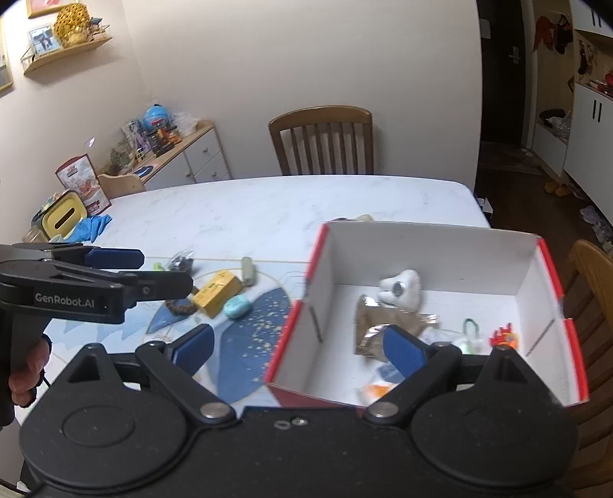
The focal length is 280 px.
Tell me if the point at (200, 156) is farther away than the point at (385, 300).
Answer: yes
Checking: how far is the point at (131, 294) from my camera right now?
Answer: I'd say 14.3 centimeters.
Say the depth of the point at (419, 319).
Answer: 31.4 centimeters, roughly.
